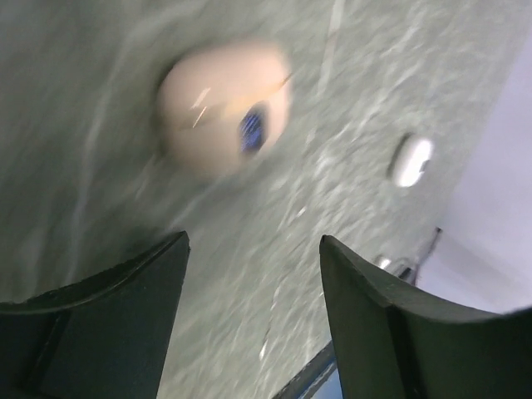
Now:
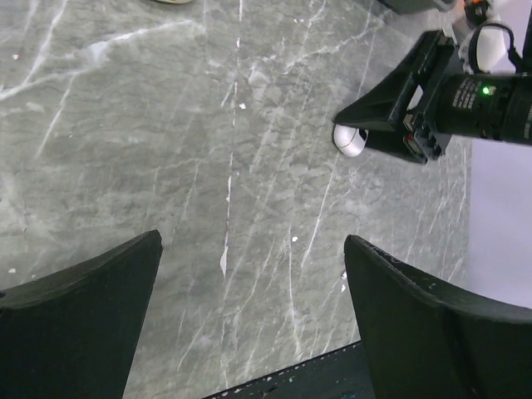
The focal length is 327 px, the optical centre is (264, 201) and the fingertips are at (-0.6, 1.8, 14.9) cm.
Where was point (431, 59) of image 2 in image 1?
out of view
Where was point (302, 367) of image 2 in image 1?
[308, 366]
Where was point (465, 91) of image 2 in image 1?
out of view
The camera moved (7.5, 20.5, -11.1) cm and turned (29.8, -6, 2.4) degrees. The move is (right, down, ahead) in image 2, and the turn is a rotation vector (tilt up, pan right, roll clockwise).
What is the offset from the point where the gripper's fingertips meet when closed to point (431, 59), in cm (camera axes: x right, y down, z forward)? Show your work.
Match in image 1: out of view, so can't triangulate
Depth by eye ≈ 30.1 cm
Right of the camera ≈ 15.5 cm
Down from the camera ≈ -13.3 cm
Offset = (right, down, depth) - fingertips = (15.5, -13.3, 30.1) - (-0.6, 1.8, 14.9) = (16.1, -15.1, 15.2) cm
Between the fingers? no
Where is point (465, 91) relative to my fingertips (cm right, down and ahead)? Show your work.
Match in image 1: out of view, so can't triangulate
Depth by eye ≈ 28.1 cm
Right of the camera ≈ 17.5 cm
Down from the camera ≈ -9.6 cm
Offset = (right, down, depth) - fingertips = (17.5, -9.6, 28.1) - (-0.6, 1.8, 14.9) = (18.1, -11.4, 13.2) cm
Between the fingers? no
